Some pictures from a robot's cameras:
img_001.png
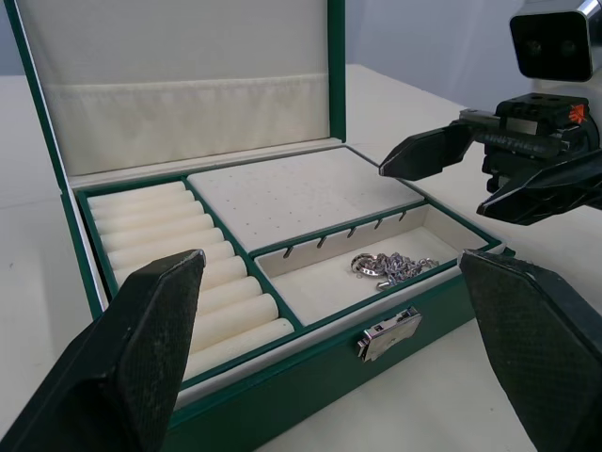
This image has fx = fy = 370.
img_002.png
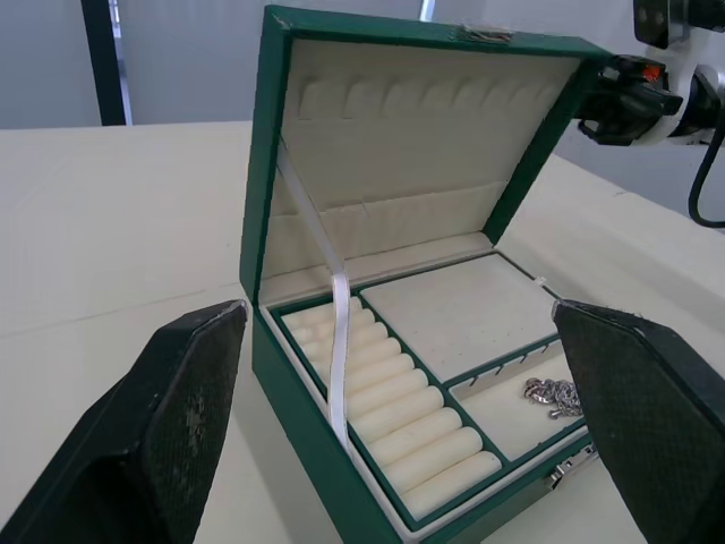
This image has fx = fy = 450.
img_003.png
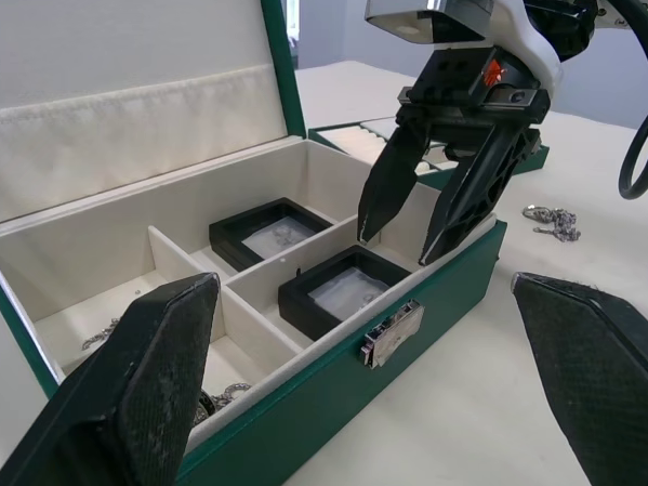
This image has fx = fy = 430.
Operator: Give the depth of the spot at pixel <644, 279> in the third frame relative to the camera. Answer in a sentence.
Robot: The range from the camera to the spot at pixel <644, 279> in the third frame is 29.7 cm.
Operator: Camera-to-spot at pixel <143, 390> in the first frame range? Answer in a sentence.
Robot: Relative to the camera, the spot at pixel <143, 390> in the first frame sits at a depth of 6.3 cm.
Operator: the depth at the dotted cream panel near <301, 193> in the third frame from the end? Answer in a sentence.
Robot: The camera depth at the dotted cream panel near <301, 193> in the third frame from the end is 25.6 cm.
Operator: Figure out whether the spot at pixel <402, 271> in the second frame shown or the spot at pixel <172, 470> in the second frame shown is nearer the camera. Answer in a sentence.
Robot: Of the spot at pixel <172, 470> in the second frame shown and the spot at pixel <402, 271> in the second frame shown, the one in front from the camera's view is the spot at pixel <172, 470> in the second frame shown.
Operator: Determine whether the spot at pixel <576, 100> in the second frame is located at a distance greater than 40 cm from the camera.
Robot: no
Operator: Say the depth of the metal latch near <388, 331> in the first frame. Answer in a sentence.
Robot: Measured from the camera, the metal latch near <388, 331> in the first frame is 16.5 cm away.
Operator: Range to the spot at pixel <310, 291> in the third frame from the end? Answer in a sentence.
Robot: The spot at pixel <310, 291> in the third frame from the end lies at roughly 20.1 cm from the camera.
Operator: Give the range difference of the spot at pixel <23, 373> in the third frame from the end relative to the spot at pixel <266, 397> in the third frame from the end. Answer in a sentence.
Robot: With the spot at pixel <266, 397> in the third frame from the end set to zero depth, the spot at pixel <23, 373> in the third frame from the end sits at 5.1 cm.
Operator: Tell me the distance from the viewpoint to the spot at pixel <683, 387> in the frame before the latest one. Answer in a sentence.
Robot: The distance between the lens and the spot at pixel <683, 387> in the frame before the latest one is 6.2 cm.
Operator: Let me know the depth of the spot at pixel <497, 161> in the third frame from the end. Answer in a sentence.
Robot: The range from the camera to the spot at pixel <497, 161> in the third frame from the end is 22.3 cm.
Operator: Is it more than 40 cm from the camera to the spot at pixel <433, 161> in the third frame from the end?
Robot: no
